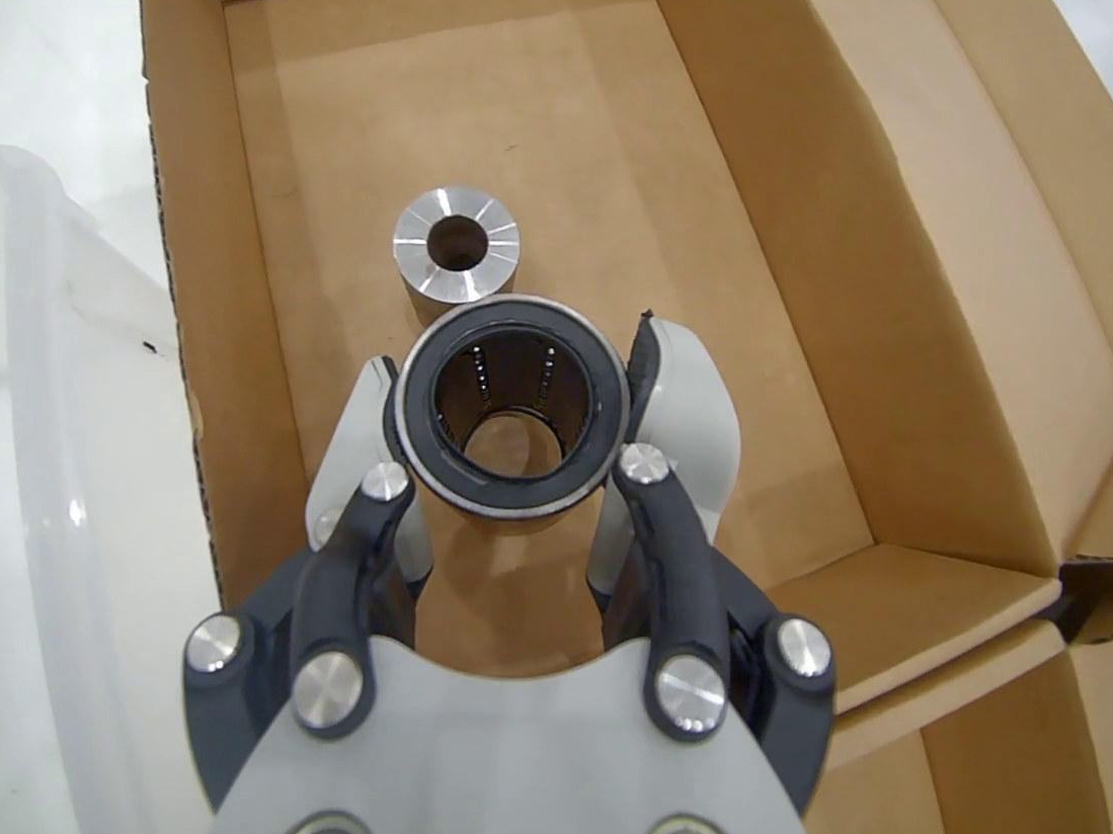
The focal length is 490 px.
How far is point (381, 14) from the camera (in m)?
0.216
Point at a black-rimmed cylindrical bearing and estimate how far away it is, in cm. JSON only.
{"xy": [511, 421], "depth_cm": 18.1}
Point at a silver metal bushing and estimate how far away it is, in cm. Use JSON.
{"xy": [457, 252], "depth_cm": 15.3}
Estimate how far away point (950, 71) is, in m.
0.221
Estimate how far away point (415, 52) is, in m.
0.213
